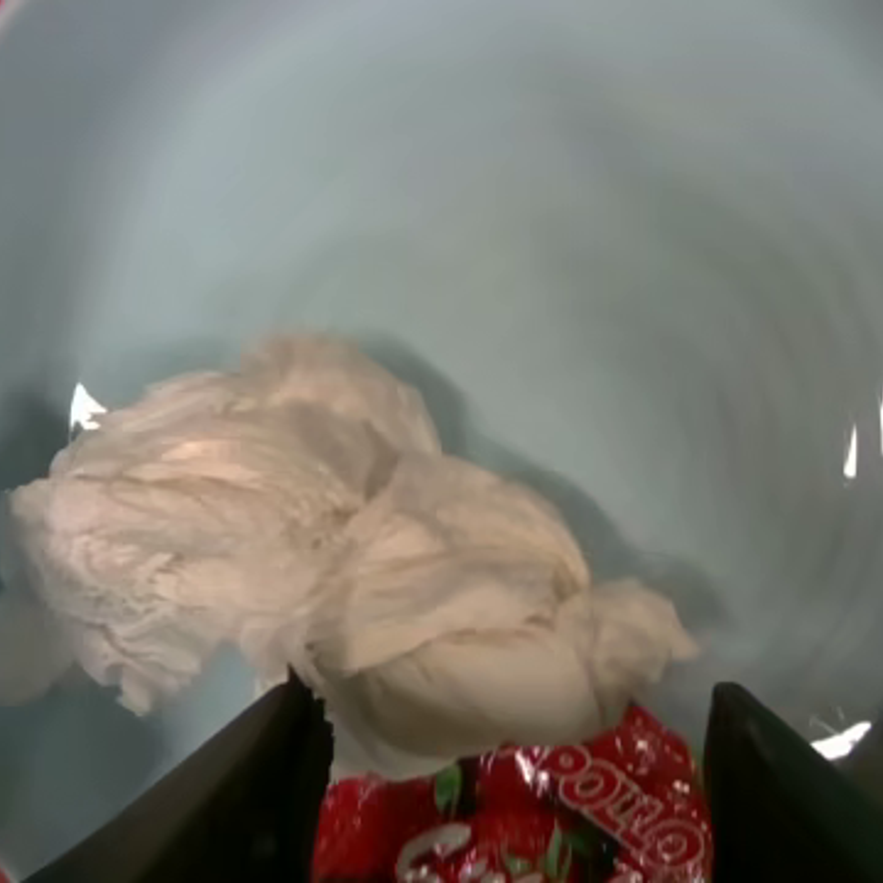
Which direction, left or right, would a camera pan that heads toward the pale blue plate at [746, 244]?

right

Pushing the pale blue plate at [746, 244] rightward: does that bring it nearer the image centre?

no

